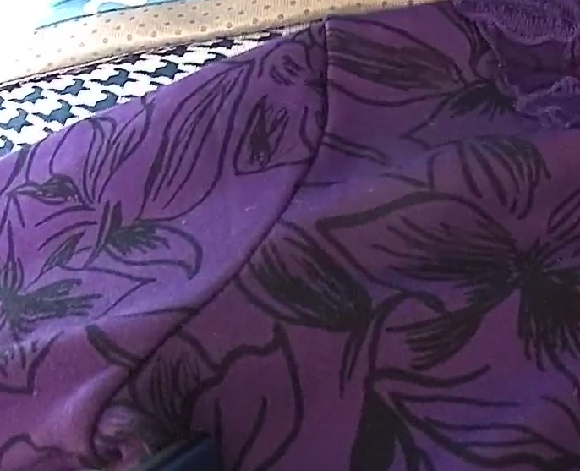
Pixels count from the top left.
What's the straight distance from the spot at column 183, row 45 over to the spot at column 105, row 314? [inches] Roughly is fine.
7 inches.
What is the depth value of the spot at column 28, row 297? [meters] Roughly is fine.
0.20 meters.
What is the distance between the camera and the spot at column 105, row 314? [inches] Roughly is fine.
7 inches.
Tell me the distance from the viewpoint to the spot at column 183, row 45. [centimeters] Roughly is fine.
31 centimeters.
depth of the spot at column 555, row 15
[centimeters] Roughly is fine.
25 centimeters.
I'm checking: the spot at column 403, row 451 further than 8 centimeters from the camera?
Yes.
